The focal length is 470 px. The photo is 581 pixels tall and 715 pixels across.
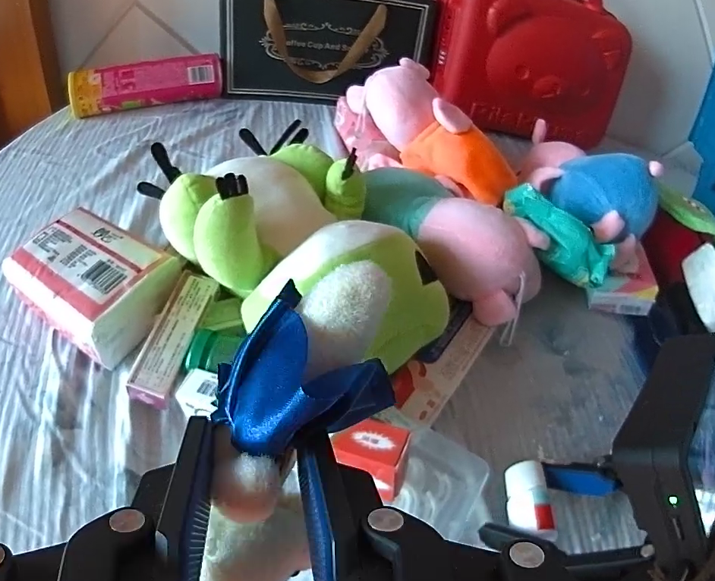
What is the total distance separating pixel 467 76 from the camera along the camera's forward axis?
0.58 meters

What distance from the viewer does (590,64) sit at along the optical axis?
0.55 metres

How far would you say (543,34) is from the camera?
1.708 feet

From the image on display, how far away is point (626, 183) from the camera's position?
1.192 feet

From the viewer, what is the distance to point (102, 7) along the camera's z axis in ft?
1.87

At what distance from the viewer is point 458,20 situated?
1.733 ft

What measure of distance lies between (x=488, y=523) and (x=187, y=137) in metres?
0.51

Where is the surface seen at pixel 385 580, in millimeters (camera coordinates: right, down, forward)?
(7, 49, 69)

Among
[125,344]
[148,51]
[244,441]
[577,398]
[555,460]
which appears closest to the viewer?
[244,441]

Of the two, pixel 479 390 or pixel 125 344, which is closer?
pixel 125 344

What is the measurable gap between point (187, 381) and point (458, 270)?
0.20 m

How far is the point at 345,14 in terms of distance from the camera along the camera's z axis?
0.53 m

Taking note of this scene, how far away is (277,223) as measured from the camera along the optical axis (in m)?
0.30

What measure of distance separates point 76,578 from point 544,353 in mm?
392

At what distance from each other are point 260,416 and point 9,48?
2.435 ft

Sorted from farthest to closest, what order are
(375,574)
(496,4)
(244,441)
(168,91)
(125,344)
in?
(168,91) → (496,4) → (125,344) → (244,441) → (375,574)

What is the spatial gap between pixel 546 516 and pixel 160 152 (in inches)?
13.95

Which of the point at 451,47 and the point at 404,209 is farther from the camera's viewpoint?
the point at 451,47

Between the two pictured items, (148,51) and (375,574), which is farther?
(148,51)

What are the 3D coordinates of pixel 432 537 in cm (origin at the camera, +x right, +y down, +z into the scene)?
(1.5, 4.3, 7.5)

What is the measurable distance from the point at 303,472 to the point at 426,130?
0.38 meters

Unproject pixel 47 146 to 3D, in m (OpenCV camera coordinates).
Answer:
(-0.384, -0.193, 0.480)

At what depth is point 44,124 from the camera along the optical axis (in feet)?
1.69
